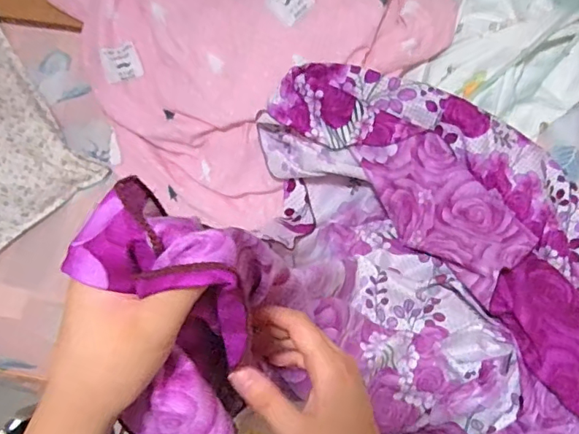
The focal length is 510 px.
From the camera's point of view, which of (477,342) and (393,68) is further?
(393,68)

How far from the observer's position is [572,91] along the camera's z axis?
0.986 m

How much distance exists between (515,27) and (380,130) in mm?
310

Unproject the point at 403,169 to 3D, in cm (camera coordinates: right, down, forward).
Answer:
(20.7, -8.3, 91.6)

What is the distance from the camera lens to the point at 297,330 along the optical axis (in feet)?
1.075

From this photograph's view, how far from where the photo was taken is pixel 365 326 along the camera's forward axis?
0.688 metres

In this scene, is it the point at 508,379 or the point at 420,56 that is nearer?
the point at 508,379

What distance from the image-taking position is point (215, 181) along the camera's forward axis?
1003 millimetres

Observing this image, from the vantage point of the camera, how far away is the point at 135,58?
1064mm

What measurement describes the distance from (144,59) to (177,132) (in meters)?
0.181

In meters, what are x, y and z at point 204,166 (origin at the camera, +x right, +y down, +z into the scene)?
(-0.162, -0.094, 1.000)

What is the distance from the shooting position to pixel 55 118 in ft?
3.567

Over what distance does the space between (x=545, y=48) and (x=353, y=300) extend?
0.643 meters

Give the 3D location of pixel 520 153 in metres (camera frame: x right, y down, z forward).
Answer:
(0.413, -0.110, 0.902)

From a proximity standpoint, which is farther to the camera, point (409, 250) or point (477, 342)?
point (409, 250)

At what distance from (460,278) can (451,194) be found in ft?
0.556

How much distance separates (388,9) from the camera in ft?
3.105

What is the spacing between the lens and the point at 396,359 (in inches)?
27.68

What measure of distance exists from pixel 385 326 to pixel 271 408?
49.0 cm

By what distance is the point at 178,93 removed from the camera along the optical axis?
100.7cm

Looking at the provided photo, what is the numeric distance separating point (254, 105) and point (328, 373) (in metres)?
0.712
